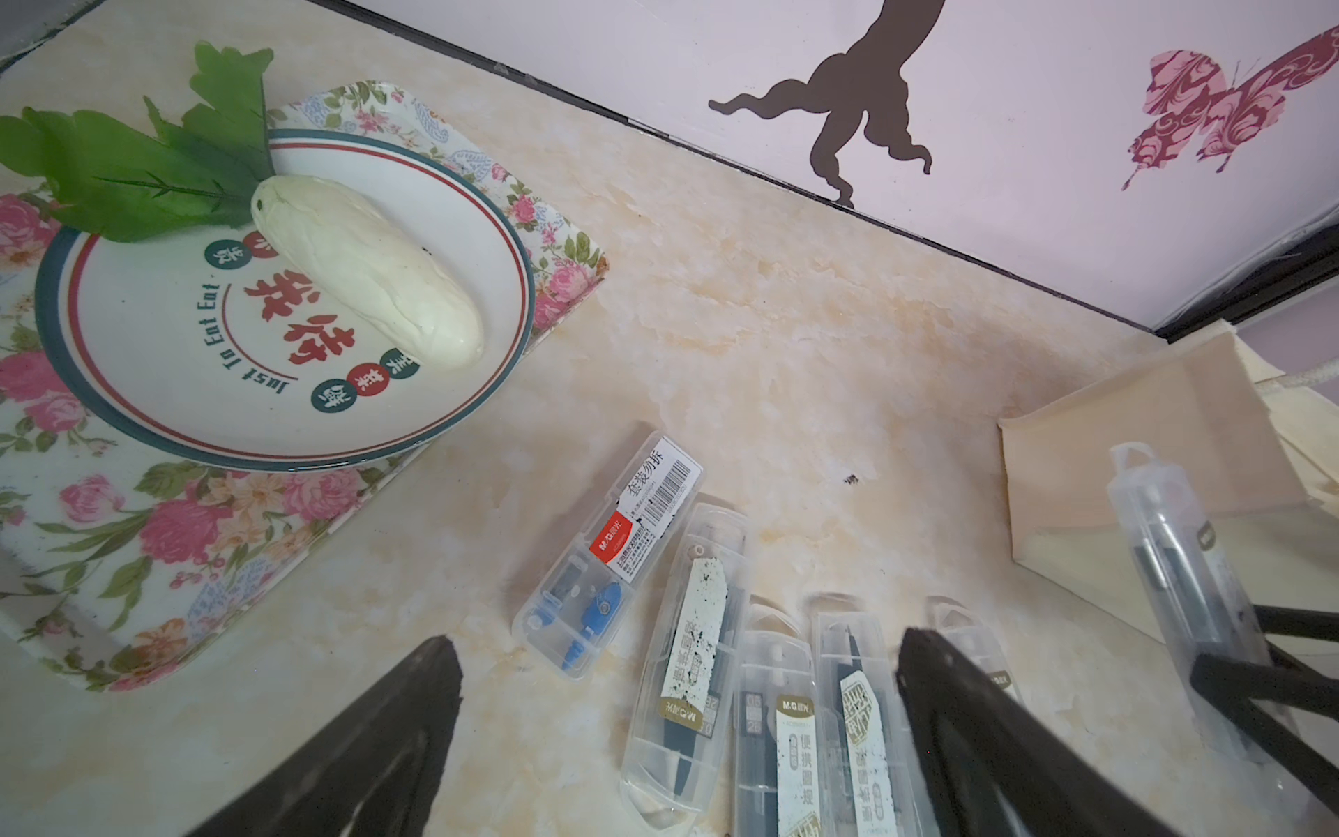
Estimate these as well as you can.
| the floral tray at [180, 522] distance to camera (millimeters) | 193 |
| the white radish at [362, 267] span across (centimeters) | 4 |
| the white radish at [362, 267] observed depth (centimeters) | 22 |
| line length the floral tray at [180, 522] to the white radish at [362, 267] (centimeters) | 12 |
